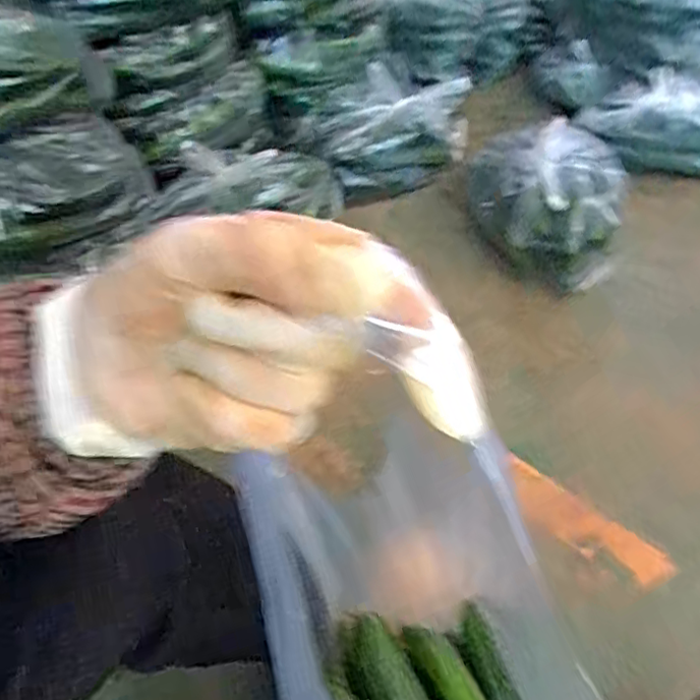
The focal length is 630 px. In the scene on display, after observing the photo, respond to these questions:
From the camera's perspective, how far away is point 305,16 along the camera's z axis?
1473 millimetres

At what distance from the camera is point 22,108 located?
893 mm

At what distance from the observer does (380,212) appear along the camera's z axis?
1347 mm

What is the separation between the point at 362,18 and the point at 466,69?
1.272 feet

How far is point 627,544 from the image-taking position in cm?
79.2

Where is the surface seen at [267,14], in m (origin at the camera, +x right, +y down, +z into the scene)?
(-0.238, -0.962, 1.815)

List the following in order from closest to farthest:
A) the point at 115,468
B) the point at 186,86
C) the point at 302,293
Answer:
1. the point at 302,293
2. the point at 115,468
3. the point at 186,86

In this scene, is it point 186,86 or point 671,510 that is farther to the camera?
point 186,86

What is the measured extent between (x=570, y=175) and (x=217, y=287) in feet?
3.495

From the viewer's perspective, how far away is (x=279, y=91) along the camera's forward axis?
5.462 ft

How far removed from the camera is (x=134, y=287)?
18.1 centimetres

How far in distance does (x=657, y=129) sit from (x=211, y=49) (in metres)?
1.118

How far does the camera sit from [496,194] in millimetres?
1138

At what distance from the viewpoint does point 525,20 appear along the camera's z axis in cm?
181.5

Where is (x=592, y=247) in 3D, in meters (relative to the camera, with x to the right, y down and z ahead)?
(0.404, -0.170, 1.053)

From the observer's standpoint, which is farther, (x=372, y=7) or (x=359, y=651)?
(x=372, y=7)

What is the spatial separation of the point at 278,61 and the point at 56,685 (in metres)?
1.495

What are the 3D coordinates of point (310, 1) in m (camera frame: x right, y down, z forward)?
(-0.091, -0.810, 1.470)

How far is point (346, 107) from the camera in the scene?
65.80 inches

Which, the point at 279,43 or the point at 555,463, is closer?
the point at 555,463

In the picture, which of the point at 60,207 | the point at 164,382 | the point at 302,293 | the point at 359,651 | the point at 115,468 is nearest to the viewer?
the point at 302,293

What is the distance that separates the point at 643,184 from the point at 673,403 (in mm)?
641

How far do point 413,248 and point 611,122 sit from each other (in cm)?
55.2
